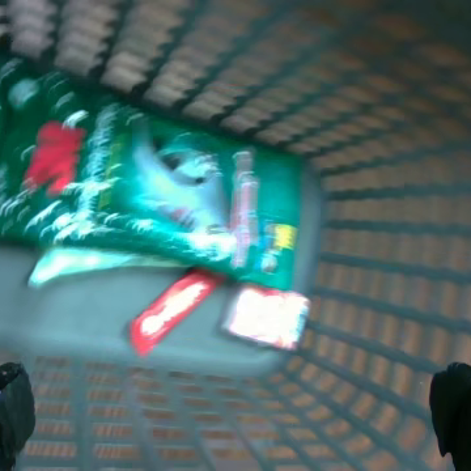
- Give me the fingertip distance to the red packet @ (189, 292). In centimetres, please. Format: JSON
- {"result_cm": 30.1}
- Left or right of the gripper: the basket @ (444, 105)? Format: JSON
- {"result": "right"}
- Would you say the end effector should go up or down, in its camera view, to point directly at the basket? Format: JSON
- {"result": "up"}
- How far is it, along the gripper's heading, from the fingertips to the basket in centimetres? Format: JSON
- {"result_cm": 22.2}
